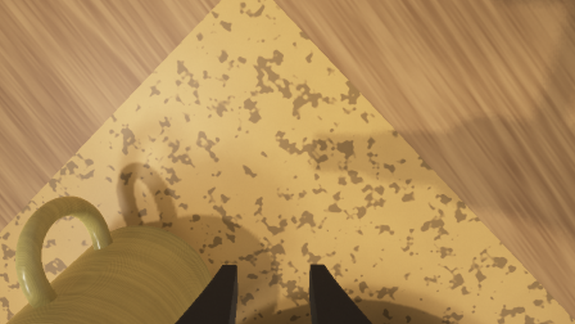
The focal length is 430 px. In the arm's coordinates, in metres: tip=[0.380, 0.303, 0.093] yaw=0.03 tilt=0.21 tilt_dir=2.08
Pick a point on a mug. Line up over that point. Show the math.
Mug: at (96, 293)
Spot straight below the gripper: (293, 167)
Error right in the image ≈ -0.083 m
Error up in the image ≈ -0.040 m
Image right, in the arm's axes = (cos(yaw), sin(yaw)) = (cos(0.03), sin(0.03)) = (1.000, 0.030)
Image up, in the arm's axes = (-sin(yaw), cos(yaw)) = (-0.030, 1.000)
Move = error right × image right + error up × image up = -0.083 × (1.000, 0.030) + (-0.040) × (-0.030, 1.000) = (-0.082, -0.042) m
Target = tip + move = (0.380, 0.303) + (-0.082, -0.042) = (0.298, 0.261) m
Distance to move = √((-0.082)² + (-0.042)²) = 0.092 m
Lined up before the move (within 0.02 m)? 0.092 ≥ 0.02, so no
